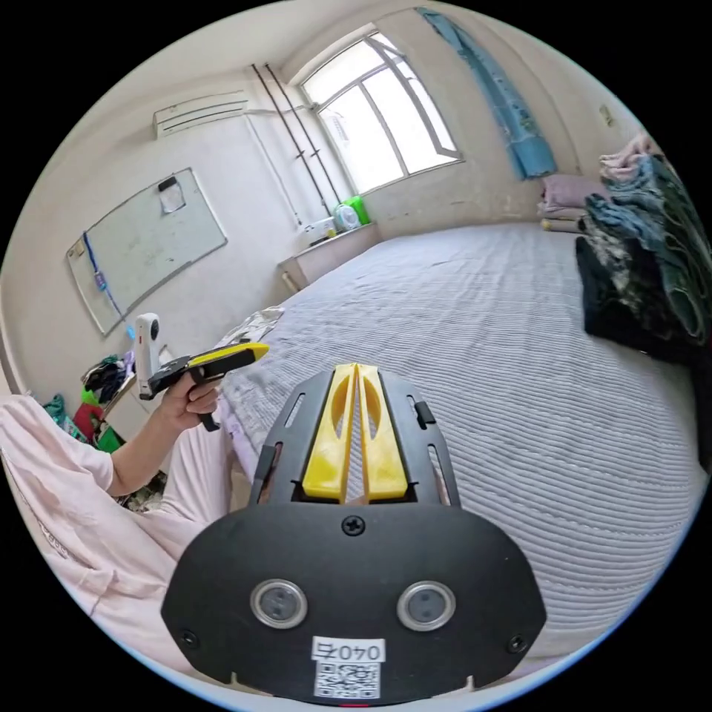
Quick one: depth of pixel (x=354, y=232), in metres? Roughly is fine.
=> Around 1.80 metres
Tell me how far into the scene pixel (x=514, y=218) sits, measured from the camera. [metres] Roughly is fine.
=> Around 1.09 metres
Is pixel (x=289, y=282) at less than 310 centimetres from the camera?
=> Yes
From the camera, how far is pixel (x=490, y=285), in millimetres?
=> Around 537 millimetres
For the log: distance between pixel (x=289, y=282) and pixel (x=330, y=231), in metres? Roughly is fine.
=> Around 0.63 metres
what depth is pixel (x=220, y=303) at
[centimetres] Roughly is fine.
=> Around 145 centimetres
